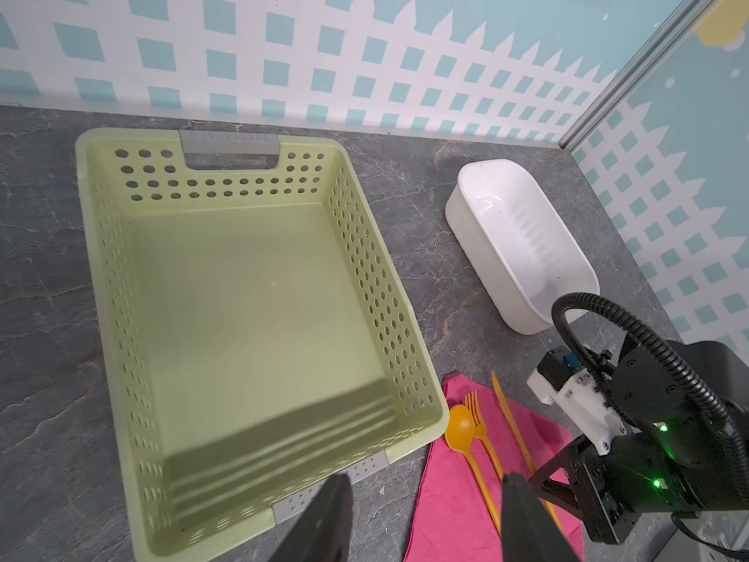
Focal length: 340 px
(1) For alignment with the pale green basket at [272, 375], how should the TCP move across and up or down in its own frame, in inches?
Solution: Shift 5.4 inches to the left and 4.5 inches down.
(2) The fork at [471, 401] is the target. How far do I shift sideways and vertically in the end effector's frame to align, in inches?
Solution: In the end effector's frame, pointing the fingers straight at the fork at [471, 401] calls for a shift of 2.2 inches to the right and 7.3 inches down.
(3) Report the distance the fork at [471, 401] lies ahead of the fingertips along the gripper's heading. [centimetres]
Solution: It's 23.8 centimetres.
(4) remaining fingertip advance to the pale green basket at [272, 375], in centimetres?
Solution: It's 19.5 centimetres.
